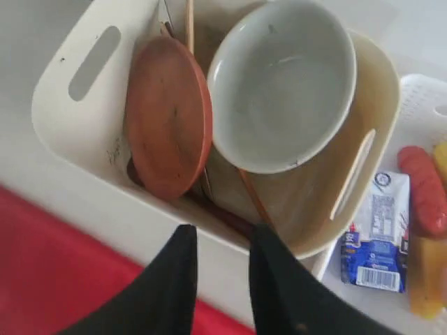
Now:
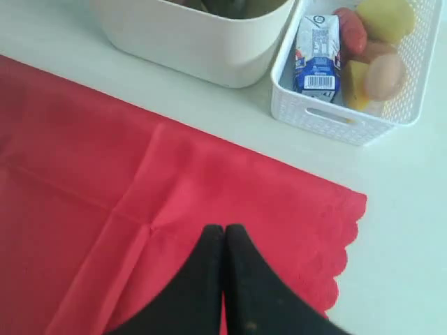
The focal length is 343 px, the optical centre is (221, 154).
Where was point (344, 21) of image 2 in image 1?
[418, 183]
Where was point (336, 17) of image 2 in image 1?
[406, 176]
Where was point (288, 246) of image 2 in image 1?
out of view
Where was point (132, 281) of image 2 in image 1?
out of view
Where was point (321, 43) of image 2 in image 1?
[384, 219]
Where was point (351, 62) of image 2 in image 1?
[424, 242]
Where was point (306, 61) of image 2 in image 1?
[361, 241]
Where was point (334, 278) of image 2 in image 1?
out of view
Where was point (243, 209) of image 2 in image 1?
out of view
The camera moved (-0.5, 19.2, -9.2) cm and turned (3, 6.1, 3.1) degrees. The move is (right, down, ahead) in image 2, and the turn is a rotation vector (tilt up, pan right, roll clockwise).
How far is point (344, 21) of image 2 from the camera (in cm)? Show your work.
Match in image 1: (418, 183)
Lens distortion: small
Corrected for the turn = (418, 183) rotated by (-3, -6.1, -3.1) degrees = (375, 190)
Shift in y = 190 - 21 = 169 px
Pixels from centre = 190 - 154 = 36 px
Depth = (focal length · move down - pixels from centre · move ahead) / shift = (343 · 19.2 - 36 · (-9.2)) / 169 = (6585.6 - (-331.2)) / 169 = 6916.8 / 169 = 40.9 cm
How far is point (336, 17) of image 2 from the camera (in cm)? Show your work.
Match in image 1: (406, 176)
Lens distortion: small
Corrected for the turn = (406, 176) rotated by (-3, -6.1, -3.1) degrees = (363, 184)
Shift in y = 184 - 17 = 167 px
Pixels from centre = 184 - 154 = 30 px
Depth = (focal length · move down - pixels from centre · move ahead) / shift = (343 · 19.2 - 30 · (-9.2)) / 167 = (6585.6 - (-276)) / 167 = 6861.6 / 167 = 41.1 cm
